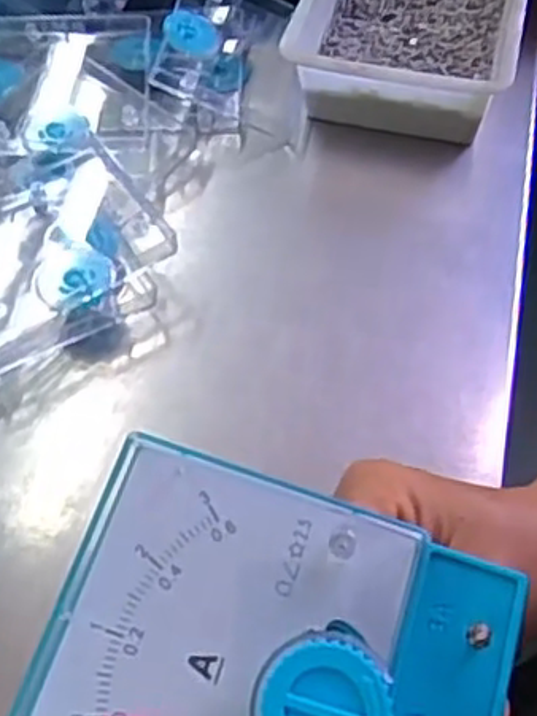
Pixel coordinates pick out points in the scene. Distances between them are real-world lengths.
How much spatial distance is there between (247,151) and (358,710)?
13.73 inches

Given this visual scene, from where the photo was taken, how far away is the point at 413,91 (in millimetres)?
476

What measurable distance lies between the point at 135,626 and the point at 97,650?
0.035 feet

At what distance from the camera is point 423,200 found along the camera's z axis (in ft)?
1.65

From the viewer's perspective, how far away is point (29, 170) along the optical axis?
0.48 meters

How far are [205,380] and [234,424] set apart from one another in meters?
0.03

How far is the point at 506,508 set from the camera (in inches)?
12.34

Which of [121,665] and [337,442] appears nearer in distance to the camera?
[121,665]

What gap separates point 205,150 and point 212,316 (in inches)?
5.16

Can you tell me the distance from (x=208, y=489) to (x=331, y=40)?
34.4cm

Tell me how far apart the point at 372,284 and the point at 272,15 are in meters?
0.20

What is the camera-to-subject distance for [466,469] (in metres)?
0.41

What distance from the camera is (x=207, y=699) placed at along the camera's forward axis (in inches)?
9.66

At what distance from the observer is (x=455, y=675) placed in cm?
25.5

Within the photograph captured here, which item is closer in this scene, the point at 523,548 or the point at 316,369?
the point at 523,548

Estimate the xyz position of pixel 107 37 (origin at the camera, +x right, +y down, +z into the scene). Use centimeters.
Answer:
(-9.4, -18.6, 53.3)

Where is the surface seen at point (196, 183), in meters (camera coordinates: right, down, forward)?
(-0.041, -0.098, 0.526)

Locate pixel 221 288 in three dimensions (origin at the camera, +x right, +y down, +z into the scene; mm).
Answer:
(-23, -34, 462)

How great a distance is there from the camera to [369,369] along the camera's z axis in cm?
43.9

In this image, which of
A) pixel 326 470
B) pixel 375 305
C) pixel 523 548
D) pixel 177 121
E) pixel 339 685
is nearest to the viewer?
pixel 339 685

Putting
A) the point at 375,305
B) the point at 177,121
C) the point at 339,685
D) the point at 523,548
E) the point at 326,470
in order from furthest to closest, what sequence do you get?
the point at 177,121 > the point at 375,305 > the point at 326,470 > the point at 523,548 > the point at 339,685

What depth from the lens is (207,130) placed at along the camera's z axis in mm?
527

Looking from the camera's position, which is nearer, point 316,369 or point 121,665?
point 121,665
